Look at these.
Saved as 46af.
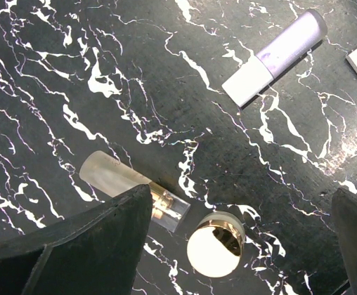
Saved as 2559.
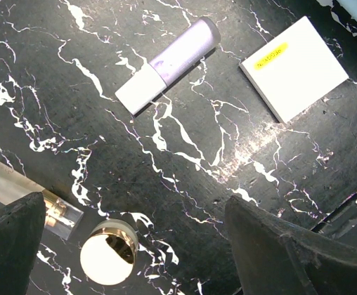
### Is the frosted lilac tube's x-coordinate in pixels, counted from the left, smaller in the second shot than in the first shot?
Yes

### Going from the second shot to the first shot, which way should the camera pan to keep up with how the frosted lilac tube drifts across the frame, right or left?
Right

